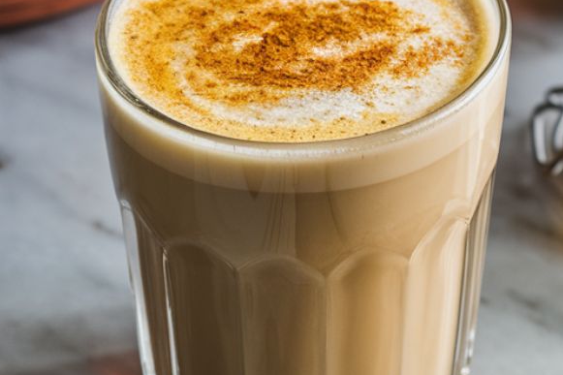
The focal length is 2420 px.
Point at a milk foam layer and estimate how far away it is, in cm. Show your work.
Location: (299, 34)
Endpoints: (108, 41), (488, 27)
Size in pixels = √((488 - 108)² + (41 - 27)²) = 380 px
Physical size ≈ 7.7 cm
Distance from the camera = focal length × physical size / size in pixels = 2420 × 7.7 / 380 = 49.0 cm
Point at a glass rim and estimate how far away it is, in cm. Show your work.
Location: (308, 146)
Endpoints: (95, 46), (510, 21)
Size in pixels = √((510 - 95)² + (46 - 21)²) = 416 px
Physical size ≈ 8.3 cm
Distance from the camera = focal length × physical size / size in pixels = 2420 × 8.3 / 416 = 48.3 cm
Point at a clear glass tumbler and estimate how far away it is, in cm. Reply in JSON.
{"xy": [305, 262], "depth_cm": 47.9}
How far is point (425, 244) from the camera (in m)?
0.492
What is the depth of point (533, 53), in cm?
62.3
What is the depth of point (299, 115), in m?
0.471
